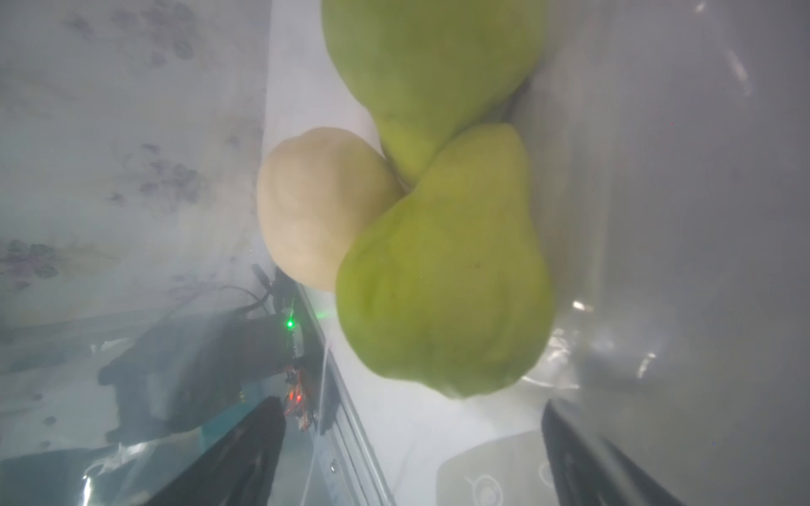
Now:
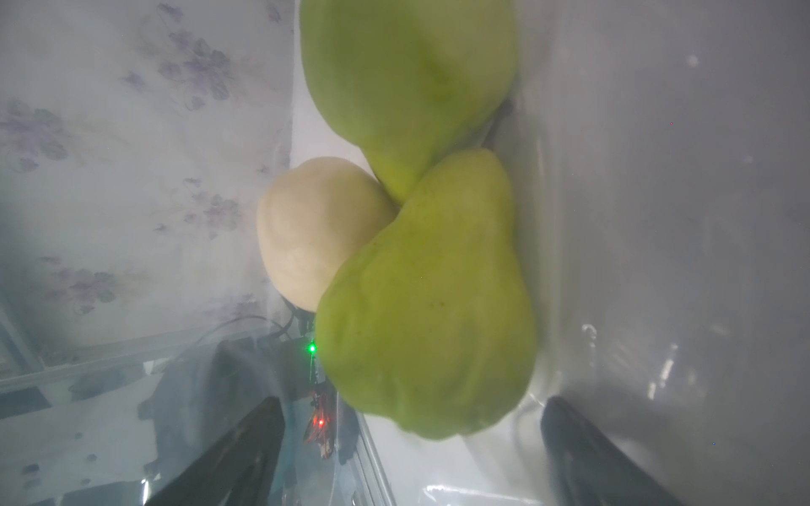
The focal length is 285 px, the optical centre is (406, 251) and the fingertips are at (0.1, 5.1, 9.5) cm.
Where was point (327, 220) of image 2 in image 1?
[336, 191]
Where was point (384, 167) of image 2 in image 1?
[403, 138]
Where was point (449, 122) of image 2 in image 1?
[481, 95]
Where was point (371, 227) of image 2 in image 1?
[379, 202]
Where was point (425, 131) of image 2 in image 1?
[455, 103]
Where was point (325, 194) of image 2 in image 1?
[335, 164]
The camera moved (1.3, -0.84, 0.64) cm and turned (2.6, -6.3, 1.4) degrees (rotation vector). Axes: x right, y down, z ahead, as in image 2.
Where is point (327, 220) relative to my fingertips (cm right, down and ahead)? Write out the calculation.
Match in image 1: (336, 191)
Lens distortion: small
With the camera's turn undone = (336, 191) rotated by (-2.6, 6.3, -1.4) degrees = (368, 207)
Shift in x = 368 - 327 = 41 px
Pixels from centre = 368 - 406 = -38 px
Depth = (focal length * move right - pixels from centre * move ahead) / shift = (285 * 1.3 - (-38) * 0.64) / 41 = (370.5 - (-24.32)) / 41 = 394.82 / 41 = 9.6 cm
Right of the camera = (x - centre x) * depth / focal length = (327 - 406) * 9.6 / 285 = -2.7 cm
Down from the camera = (y - centre y) * depth / focal length = (220 - 251) * 9.6 / 285 = -1.0 cm
Offset = (right, down, depth) - fingertips = (-2.7, -1.0, 9.6) - (0.1, 5.1, 9.5) = (-2.8, -6.1, 0.1) cm
Between the fingers? no
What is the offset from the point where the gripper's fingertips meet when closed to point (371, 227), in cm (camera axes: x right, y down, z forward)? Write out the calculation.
Match in image 1: (379, 202)
Lens distortion: small
With the camera's turn undone = (379, 202) rotated by (-2.6, 6.3, -1.4) degrees = (409, 216)
Shift in x = 409 - 371 = 38 px
Pixels from centre = 409 - 406 = 3 px
Depth = (focal length * move right - pixels from centre * move ahead) / shift = (285 * 1.3 - 3 * 0.64) / 38 = (370.5 - 1.92) / 38 = 368.58 / 38 = 9.7 cm
Right of the camera = (x - centre x) * depth / focal length = (371 - 406) * 9.7 / 285 = -1.2 cm
Down from the camera = (y - centre y) * depth / focal length = (227 - 251) * 9.7 / 285 = -0.8 cm
Offset = (right, down, depth) - fingertips = (-1.2, -0.8, 9.7) - (0.1, 5.1, 9.5) = (-1.3, -5.9, 0.2) cm
Between the fingers? no
